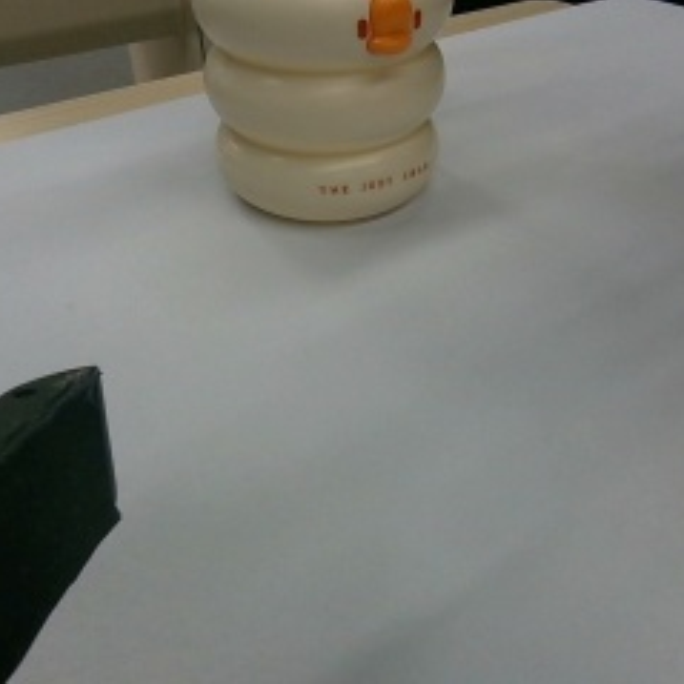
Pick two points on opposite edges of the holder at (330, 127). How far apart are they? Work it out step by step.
True span ≈ 9.0 cm
Edges: (216, 110), (433, 110)
Apparent span = 433 - 216 = 217 px
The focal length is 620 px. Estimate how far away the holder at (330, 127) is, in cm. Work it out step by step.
Distance from the camera = focal length * true span / apparent span = 620 * 9.0 / 217 = 25.7 cm
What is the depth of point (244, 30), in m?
0.226
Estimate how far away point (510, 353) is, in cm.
22.0
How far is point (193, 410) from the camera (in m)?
0.199
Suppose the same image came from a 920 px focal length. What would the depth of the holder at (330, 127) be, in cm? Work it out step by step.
Distance from the camera = focal length * true span / apparent span = 920 * 9.0 / 217 = 38.2 cm
